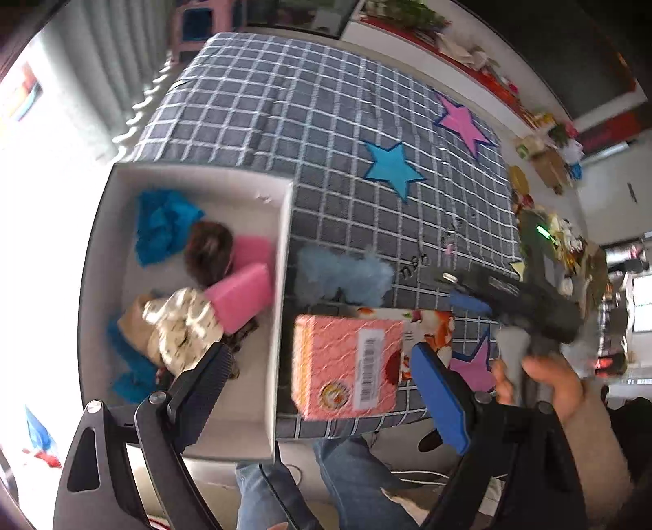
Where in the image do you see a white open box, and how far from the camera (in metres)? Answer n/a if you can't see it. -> (285, 228), 0.238m
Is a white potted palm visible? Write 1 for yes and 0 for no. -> 0
